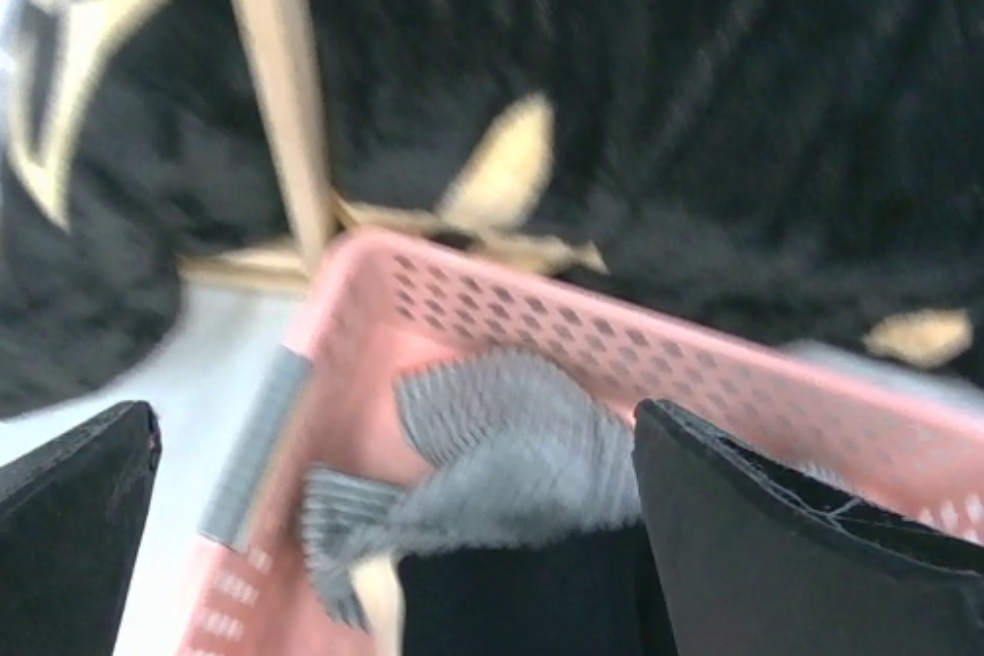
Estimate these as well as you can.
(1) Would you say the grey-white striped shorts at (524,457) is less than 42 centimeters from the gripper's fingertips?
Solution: yes
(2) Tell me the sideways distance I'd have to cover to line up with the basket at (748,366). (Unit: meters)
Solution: Probably 0.143 meters to the right.
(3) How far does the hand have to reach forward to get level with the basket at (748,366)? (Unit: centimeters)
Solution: About 12.0 centimeters, forward only.
